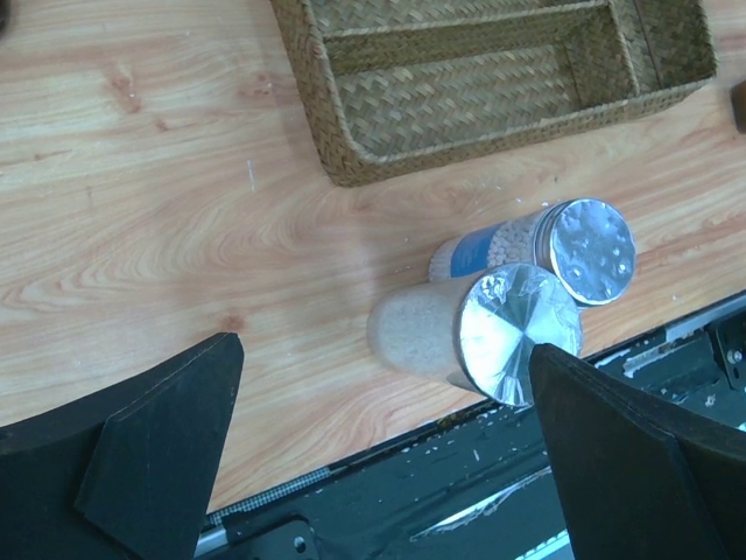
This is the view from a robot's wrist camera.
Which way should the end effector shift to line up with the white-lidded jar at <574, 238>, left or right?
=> Right
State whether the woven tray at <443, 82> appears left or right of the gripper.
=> Right
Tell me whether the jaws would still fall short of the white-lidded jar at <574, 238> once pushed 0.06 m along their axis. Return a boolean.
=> True
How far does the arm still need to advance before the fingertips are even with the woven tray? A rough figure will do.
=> 0.31 m
